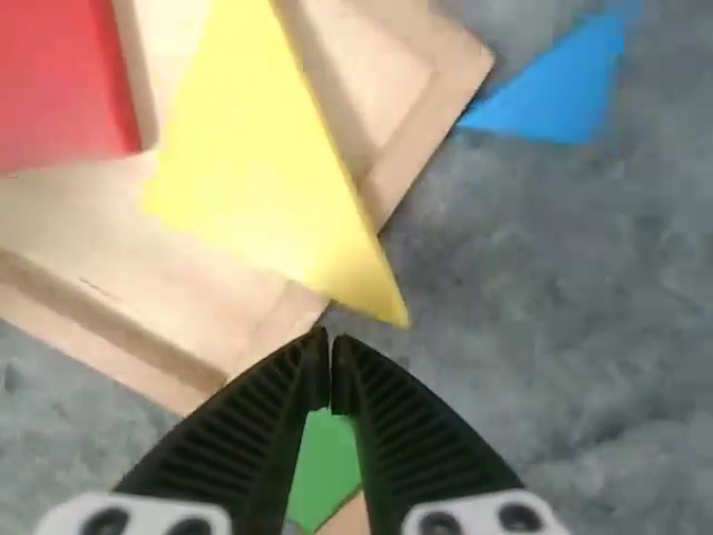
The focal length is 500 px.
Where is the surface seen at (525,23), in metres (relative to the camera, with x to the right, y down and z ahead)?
(0.043, -0.059, 0.126)

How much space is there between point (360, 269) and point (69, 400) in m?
0.097

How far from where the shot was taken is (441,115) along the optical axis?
124mm

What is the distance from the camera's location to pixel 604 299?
143 millimetres

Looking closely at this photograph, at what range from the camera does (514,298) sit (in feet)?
0.471

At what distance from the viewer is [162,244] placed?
0.136 m

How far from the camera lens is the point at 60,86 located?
0.396 ft

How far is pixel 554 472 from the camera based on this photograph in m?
0.159

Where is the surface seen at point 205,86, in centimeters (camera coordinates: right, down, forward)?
(-3.5, -4.2, 12.2)

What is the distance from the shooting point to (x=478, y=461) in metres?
0.087

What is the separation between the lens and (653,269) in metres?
0.141

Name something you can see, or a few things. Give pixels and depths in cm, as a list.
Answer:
- light blue triangle (552,84): 12.2 cm
- yellow triangle (262,167): 12.7 cm

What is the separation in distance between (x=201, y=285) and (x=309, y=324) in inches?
1.25

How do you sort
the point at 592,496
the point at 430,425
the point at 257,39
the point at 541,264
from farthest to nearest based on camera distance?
the point at 592,496 > the point at 541,264 > the point at 257,39 > the point at 430,425

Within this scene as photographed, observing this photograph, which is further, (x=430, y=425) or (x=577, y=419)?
(x=577, y=419)

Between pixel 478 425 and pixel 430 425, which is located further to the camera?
pixel 478 425

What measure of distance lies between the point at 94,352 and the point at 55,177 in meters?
0.047

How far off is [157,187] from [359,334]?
2.68 inches
